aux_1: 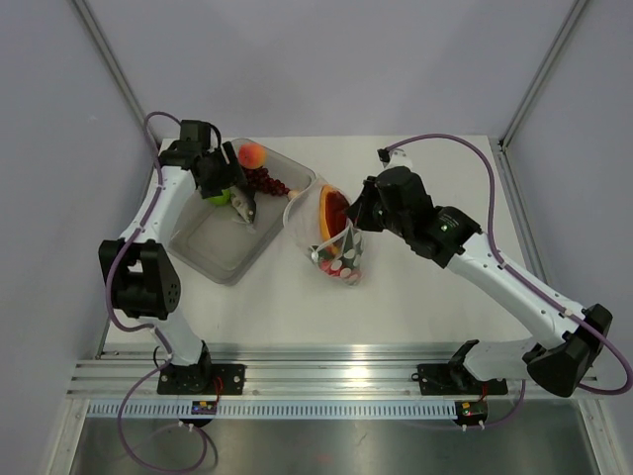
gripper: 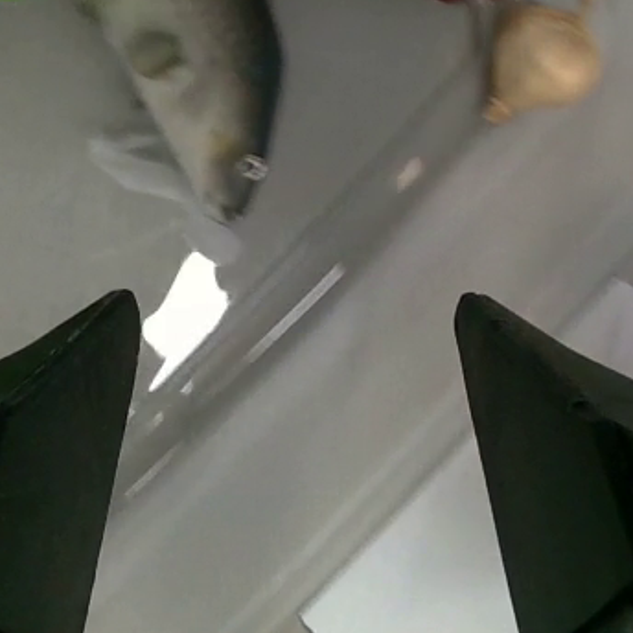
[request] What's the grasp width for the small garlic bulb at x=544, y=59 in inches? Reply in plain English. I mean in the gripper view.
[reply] About 1.8 inches across.
